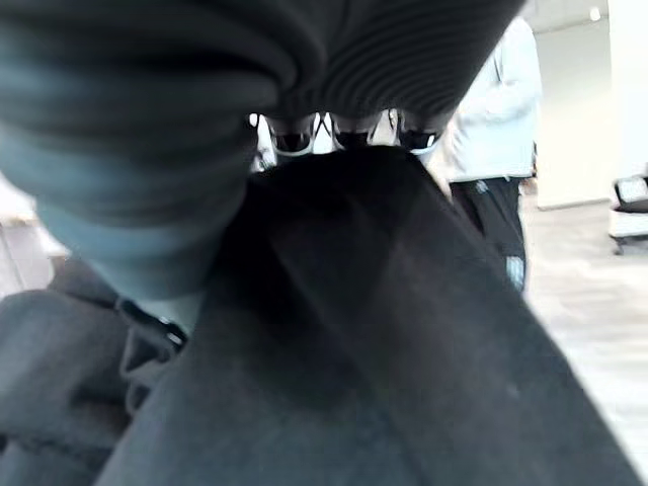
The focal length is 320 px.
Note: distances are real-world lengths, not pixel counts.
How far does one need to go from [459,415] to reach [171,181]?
0.072 meters

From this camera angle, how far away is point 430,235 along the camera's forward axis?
3.42 inches

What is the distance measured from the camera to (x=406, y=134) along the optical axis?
110mm

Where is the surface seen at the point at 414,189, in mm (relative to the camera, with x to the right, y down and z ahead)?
(31, -20, 93)

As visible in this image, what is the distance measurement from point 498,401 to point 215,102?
79 millimetres

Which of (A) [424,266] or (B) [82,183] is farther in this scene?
(A) [424,266]

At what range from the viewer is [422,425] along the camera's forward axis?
0.063 m

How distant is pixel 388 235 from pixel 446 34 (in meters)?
0.045

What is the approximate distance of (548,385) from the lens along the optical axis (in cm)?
7.1

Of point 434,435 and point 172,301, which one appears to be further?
point 172,301

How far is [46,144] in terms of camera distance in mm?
51

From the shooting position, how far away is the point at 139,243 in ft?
0.225

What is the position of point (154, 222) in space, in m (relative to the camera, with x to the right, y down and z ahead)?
(-0.032, -0.007, 0.065)

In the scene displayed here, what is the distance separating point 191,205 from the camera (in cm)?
6.6

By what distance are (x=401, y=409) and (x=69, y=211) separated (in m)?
0.076

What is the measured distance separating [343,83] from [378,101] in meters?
0.014

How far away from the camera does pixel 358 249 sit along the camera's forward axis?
0.081 metres

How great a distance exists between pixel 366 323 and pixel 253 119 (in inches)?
2.02

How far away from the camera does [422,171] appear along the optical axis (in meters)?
0.098

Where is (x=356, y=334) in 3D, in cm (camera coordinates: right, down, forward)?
(1.1, 1.7, 7.2)
